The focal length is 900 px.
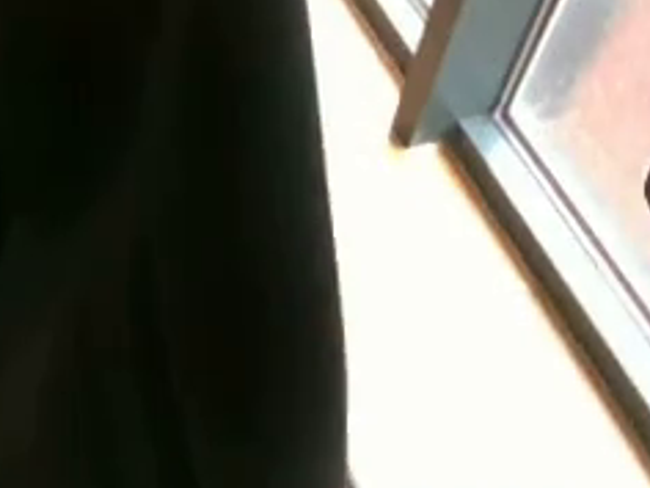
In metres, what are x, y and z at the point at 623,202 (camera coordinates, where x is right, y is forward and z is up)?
(0.433, 1.334, 0.064)

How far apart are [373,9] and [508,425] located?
32.91 inches

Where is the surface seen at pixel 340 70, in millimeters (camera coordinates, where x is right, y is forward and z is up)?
(24, 1630, 322)

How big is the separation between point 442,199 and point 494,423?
15.50 inches

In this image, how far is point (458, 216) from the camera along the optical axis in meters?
1.457

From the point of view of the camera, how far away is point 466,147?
4.937 ft

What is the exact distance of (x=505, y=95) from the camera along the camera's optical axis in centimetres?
149.9

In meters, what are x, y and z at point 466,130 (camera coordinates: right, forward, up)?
(0.233, 1.502, 0.192)

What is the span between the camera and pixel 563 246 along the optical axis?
1381 millimetres

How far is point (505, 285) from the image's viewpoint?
4.543 feet

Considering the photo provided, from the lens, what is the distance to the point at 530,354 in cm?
131.5

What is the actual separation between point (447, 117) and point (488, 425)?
0.528m

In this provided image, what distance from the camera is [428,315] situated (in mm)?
1329

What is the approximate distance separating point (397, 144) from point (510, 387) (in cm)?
46.8

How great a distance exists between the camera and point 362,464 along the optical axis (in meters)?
1.169

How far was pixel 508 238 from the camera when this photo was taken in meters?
1.444
